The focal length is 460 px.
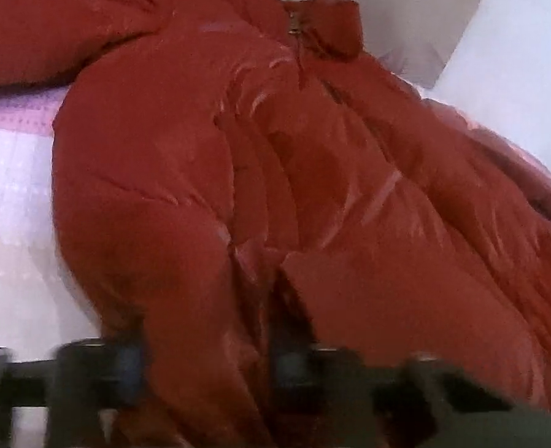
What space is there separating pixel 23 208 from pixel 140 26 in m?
0.198

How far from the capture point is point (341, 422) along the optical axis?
0.235 feet

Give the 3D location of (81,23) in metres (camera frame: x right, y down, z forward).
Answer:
(-0.126, -0.135, 0.267)

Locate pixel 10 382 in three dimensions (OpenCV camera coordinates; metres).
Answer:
(-0.053, 0.033, 0.078)

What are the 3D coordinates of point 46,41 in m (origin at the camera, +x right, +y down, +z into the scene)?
(-0.140, -0.116, 0.245)

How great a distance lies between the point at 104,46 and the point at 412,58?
0.566 meters

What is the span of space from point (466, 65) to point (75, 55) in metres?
0.701

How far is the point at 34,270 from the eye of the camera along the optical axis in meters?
0.154

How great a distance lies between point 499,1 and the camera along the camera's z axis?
673 millimetres

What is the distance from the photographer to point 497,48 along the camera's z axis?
73.5 cm

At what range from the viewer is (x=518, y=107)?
83.5cm

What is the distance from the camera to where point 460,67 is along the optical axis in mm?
745

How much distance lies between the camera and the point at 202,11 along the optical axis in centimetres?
39.0

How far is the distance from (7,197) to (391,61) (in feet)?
2.150

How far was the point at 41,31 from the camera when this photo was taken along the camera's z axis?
24.4 cm

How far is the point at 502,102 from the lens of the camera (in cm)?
81.8
